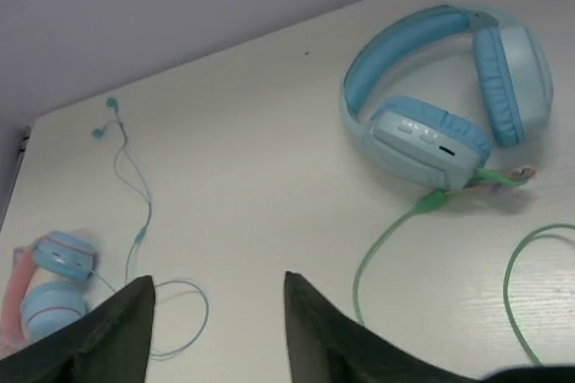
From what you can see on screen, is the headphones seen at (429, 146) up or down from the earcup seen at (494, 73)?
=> down
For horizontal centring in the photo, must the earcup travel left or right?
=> left
